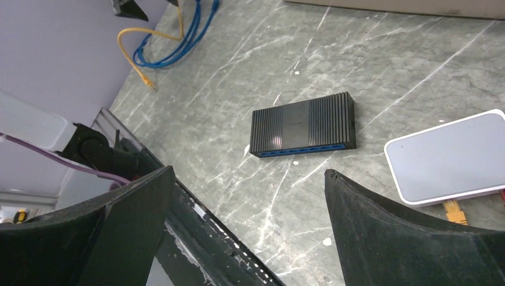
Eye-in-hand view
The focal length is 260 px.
For alignment with the yellow plug near [455, 214], what lateral step should the arm take? In cm, please.
=> Just about 18.4 cm to the right.
Let me know the depth of the yellow plug near [455, 214]. In cm, please.
=> 23.0 cm.
